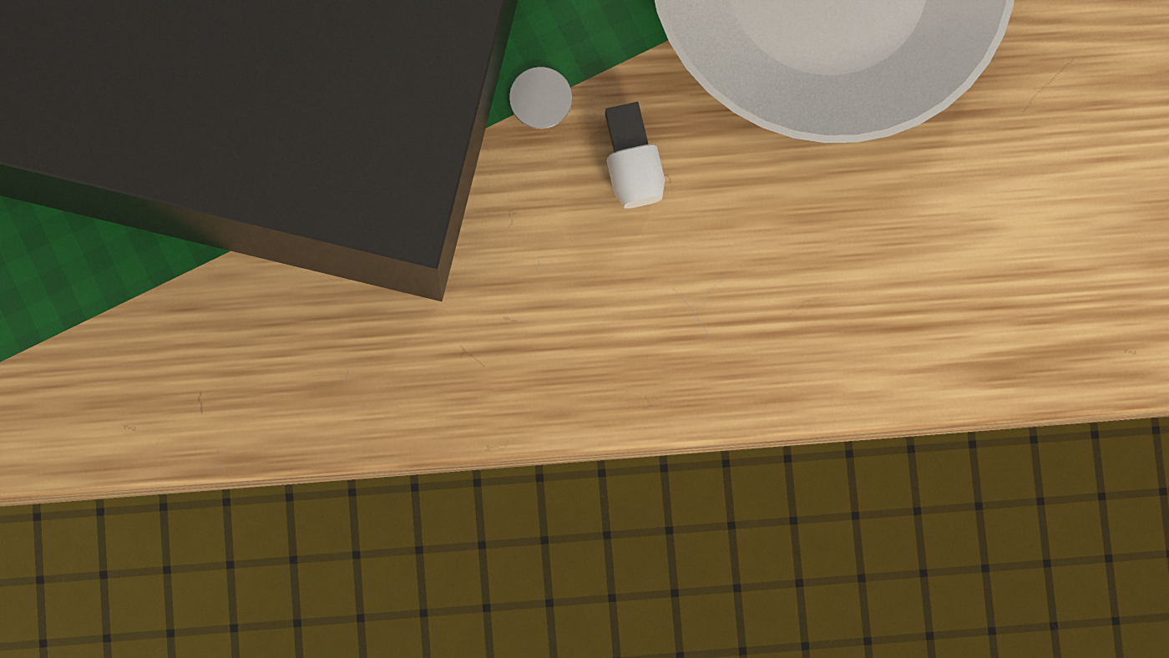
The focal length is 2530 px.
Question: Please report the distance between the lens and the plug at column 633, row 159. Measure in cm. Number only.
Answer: 96.4

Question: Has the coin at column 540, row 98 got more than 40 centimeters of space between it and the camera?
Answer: Yep.

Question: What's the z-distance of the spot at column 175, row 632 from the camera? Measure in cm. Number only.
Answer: 164.8

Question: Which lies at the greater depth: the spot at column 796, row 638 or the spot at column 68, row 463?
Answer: spot at column 796, row 638

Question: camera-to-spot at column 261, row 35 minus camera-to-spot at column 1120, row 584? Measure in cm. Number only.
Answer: -76.0

